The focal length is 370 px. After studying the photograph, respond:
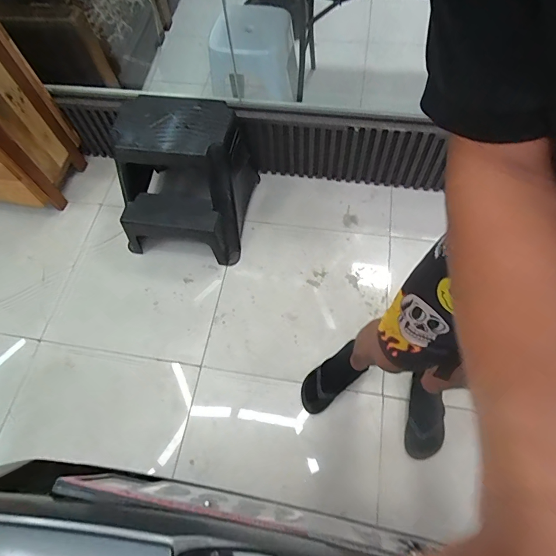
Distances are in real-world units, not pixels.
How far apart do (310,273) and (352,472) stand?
0.668 m

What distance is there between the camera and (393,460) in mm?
1106

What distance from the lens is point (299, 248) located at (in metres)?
1.447

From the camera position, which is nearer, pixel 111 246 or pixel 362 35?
pixel 111 246

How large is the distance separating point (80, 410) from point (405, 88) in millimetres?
2220

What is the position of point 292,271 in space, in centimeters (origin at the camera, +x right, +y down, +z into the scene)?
(5.6, -2.5, 141.0)

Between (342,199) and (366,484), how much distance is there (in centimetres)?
103.7

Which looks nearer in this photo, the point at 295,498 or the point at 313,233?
the point at 295,498

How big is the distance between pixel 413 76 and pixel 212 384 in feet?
6.565

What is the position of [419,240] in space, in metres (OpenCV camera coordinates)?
(0.536, -0.142, 1.420)

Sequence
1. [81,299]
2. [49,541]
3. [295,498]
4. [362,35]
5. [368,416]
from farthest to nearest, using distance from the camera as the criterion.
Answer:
[362,35], [81,299], [368,416], [295,498], [49,541]

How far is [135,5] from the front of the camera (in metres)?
1.754

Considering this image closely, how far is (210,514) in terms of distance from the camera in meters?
0.370

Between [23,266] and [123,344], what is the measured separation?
0.571 m

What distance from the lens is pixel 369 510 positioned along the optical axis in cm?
104.7

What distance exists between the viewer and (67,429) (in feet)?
3.729

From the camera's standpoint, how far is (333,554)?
33.1 centimetres

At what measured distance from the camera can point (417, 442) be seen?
1117 millimetres

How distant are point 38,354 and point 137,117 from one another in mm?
857

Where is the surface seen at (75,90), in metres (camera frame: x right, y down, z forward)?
(-0.776, -0.720, 1.435)

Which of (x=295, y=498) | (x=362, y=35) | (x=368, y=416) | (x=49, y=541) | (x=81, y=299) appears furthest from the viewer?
(x=362, y=35)

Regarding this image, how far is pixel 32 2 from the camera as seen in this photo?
5.385ft
